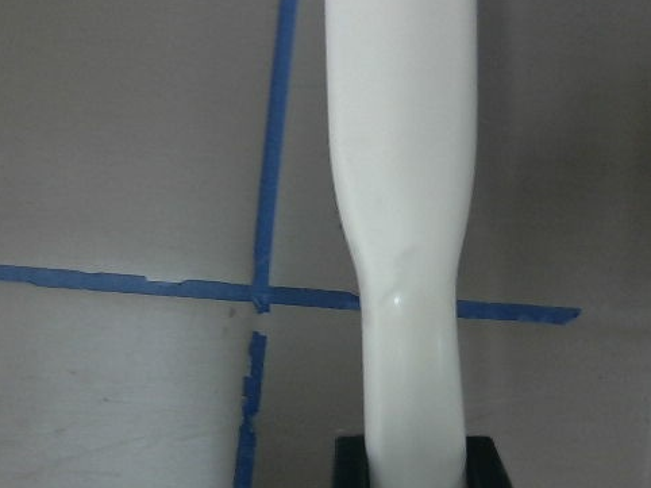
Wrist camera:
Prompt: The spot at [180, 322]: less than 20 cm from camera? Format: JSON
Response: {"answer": false}

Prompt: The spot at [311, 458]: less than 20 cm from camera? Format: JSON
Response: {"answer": false}

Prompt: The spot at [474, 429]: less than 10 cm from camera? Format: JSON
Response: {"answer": false}

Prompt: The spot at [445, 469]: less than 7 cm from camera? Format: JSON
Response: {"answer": false}

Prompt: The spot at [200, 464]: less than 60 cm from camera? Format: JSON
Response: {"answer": true}

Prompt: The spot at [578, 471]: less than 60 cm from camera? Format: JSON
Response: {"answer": true}

